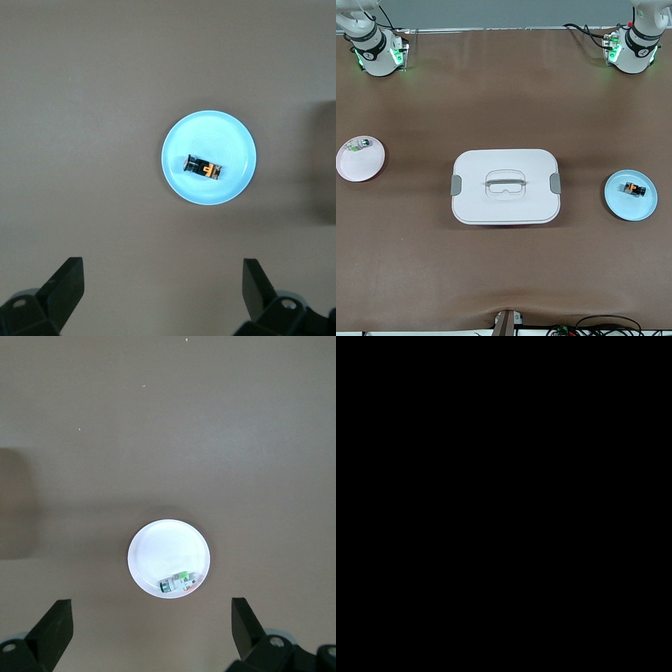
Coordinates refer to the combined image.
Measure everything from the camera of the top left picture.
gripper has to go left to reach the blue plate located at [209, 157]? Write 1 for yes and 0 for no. 0
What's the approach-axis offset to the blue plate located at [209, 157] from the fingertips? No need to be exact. About 0.39 meters, forward only.
